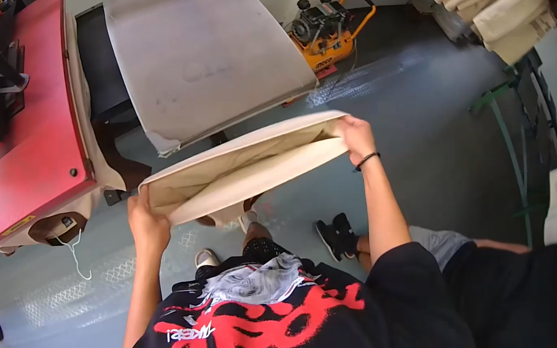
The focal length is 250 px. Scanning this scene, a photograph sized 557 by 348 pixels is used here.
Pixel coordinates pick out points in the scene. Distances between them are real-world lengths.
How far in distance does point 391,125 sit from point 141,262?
1.514 meters

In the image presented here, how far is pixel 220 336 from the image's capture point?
213mm

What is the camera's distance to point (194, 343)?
0.679ft

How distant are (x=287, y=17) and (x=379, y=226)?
1762 mm

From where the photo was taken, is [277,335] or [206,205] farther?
[206,205]

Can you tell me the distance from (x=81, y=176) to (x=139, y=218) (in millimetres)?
124

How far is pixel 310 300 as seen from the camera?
26.0 centimetres

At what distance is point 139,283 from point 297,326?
0.274 m

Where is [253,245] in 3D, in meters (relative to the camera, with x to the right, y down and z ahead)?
(-0.076, 0.222, 0.749)

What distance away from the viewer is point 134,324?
0.999ft

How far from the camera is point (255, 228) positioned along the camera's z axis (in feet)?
3.640

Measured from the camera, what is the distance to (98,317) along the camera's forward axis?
3.392 ft

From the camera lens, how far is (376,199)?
0.437 metres

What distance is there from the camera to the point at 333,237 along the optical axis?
1.418 metres

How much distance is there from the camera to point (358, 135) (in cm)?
46.9

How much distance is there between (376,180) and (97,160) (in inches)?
21.37

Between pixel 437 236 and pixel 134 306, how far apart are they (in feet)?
3.576

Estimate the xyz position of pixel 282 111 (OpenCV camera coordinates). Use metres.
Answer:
(0.027, -0.386, 1.522)

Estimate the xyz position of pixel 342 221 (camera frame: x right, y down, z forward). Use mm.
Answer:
(394, 295, 1492)
